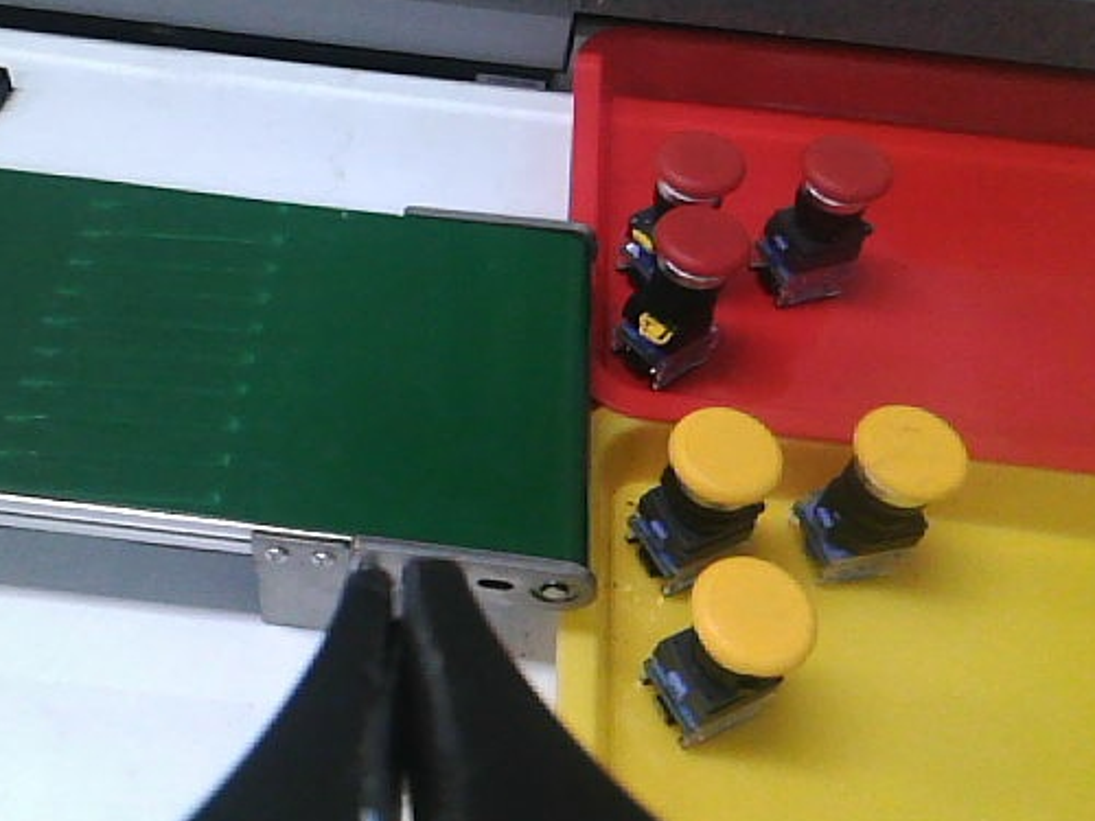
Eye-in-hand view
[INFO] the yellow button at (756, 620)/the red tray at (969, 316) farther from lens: red tray
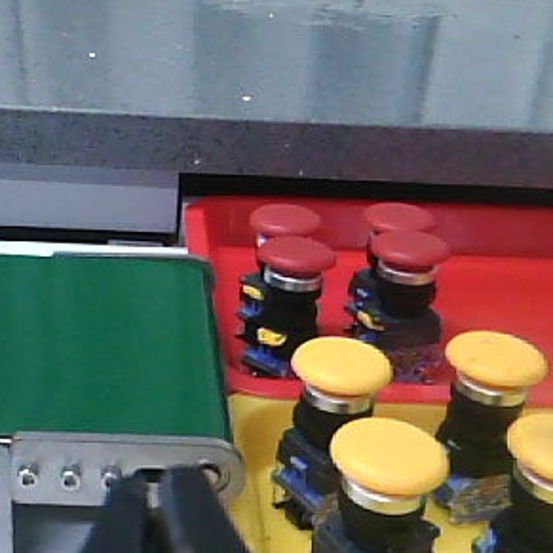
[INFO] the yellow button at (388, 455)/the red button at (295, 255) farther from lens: red button
